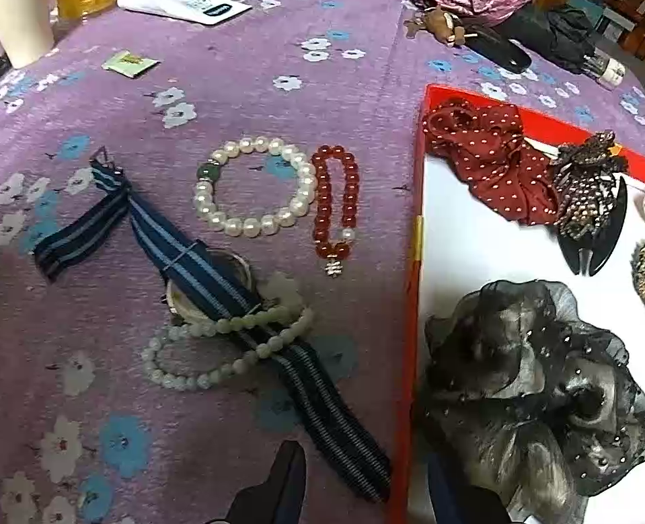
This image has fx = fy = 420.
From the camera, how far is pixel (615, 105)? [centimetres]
34.7 cm.
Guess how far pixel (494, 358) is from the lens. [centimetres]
11.9 cm.
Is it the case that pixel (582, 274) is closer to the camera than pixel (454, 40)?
Yes.
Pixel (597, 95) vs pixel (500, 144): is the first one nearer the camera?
No.
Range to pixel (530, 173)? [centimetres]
20.3 cm.
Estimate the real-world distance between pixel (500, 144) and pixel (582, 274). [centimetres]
8.5 cm.
